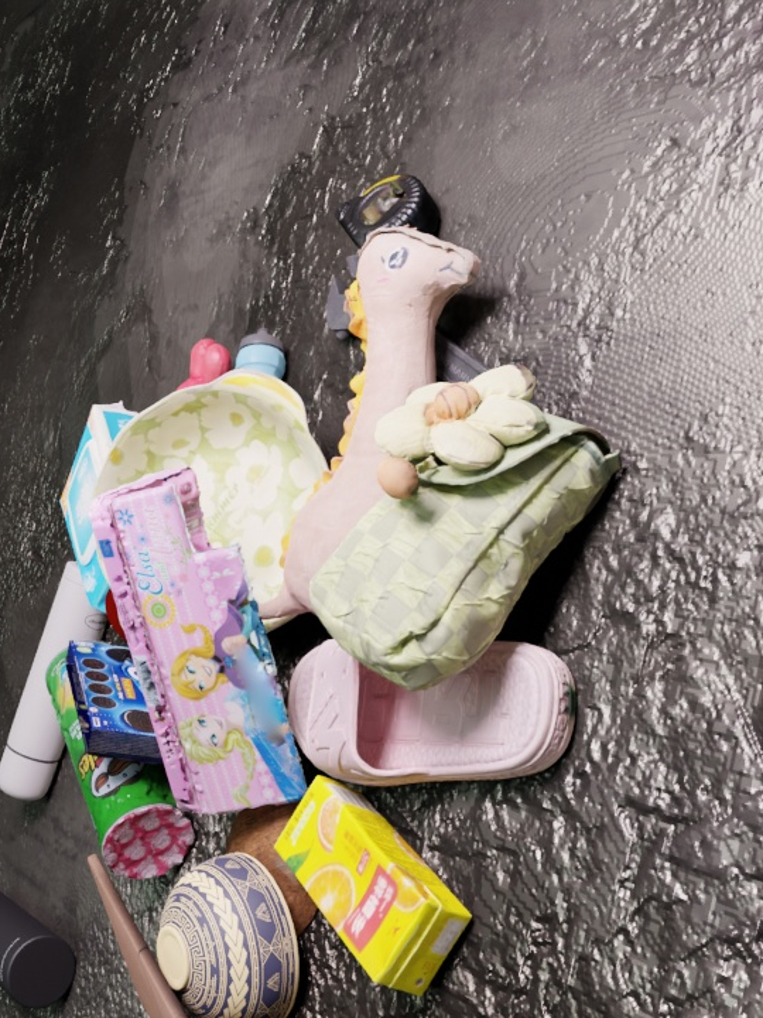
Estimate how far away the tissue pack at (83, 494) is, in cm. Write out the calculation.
Opposite edges: (119, 403), (90, 604)
Real span across the view ≈ 18.3 cm
Span in the image = sqrt((119 - 90)^2 + (604 - 403)^2) = 203 px
Focal length ≈ 1300 px
Distance from the camera = focal length * real span / span in the image = 1300 * 18.3 / 203 = 117.2 cm
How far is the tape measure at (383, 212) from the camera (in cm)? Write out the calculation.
Opposite edges: (338, 221), (436, 204)
Real span across the view ≈ 7.1 cm
Span in the image = sqrt((436 - 338)^2 + (221 - 204)^2) = 99 px
Distance from the camera = focal length * real span / span in the image = 1300 * 7.1 / 99 = 93.2 cm
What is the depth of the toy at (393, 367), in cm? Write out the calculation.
Opposite edges: (428, 232), (277, 618)
Real span across the view ≈ 27.5 cm
Span in the image = sqrt((428 - 277)^2 + (618 - 232)^2) = 414 px
Distance from the camera = focal length * real span / span in the image = 1300 * 27.5 / 414 = 86.4 cm
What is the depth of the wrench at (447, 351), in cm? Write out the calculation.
Opposite edges: (347, 258), (486, 373)
Real span across the view ≈ 12.3 cm
Span in the image = sqrt((486 - 347)^2 + (373 - 258)^2) = 180 px
Distance from the camera = focal length * real span / span in the image = 1300 * 12.3 / 180 = 88.8 cm
